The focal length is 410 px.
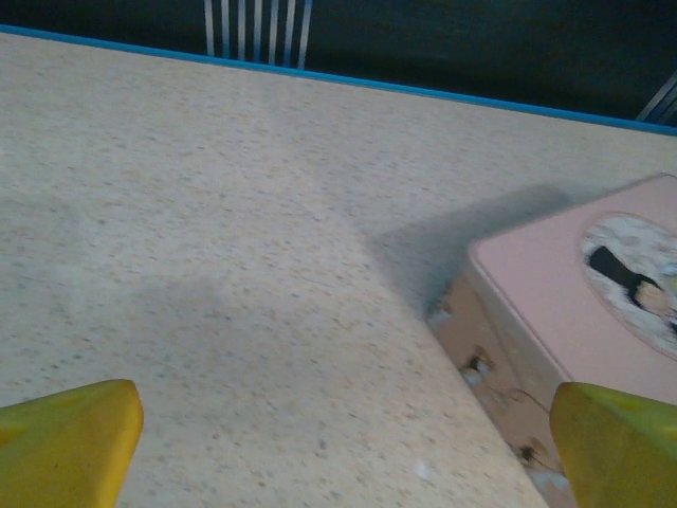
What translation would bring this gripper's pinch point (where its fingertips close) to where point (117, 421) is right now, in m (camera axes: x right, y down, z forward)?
(-0.048, 0.001, -0.007)

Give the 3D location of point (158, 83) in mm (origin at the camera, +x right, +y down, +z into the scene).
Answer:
(-192, -181, 435)

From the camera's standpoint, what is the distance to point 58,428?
7.0 cm

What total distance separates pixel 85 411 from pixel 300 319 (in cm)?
22.5

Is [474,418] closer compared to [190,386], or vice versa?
[190,386]

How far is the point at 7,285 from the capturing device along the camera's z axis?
275 millimetres

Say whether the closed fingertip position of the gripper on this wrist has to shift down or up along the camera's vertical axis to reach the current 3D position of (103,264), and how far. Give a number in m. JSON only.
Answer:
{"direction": "up", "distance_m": 0.027}

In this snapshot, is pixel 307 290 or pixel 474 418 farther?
pixel 307 290

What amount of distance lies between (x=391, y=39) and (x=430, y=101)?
0.285ft

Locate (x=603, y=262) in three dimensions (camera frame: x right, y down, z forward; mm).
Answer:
(174, 6, 268)

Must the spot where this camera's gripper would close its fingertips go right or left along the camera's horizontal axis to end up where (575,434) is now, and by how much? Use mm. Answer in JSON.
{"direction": "right", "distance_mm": 48}

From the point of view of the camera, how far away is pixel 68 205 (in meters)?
0.322

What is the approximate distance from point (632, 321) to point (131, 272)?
0.330 meters

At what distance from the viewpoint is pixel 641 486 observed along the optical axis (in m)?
0.067

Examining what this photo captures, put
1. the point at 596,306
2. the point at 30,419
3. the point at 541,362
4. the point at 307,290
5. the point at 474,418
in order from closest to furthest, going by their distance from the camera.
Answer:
the point at 30,419
the point at 541,362
the point at 596,306
the point at 474,418
the point at 307,290

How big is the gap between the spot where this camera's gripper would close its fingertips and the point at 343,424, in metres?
0.184

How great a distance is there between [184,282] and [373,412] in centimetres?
16.2

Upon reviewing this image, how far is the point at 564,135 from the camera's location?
51.9cm

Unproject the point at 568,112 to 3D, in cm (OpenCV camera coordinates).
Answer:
(31.6, -19.3, 56.1)

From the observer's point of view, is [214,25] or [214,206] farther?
[214,25]

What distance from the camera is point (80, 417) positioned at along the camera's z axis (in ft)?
0.246

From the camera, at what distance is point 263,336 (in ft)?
0.941

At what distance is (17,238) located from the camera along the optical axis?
0.975ft

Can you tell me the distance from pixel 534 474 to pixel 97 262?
1.081 feet

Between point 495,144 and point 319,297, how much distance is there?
30.5 centimetres

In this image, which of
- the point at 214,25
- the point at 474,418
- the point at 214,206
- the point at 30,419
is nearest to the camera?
the point at 30,419

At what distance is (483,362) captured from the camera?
0.269 m
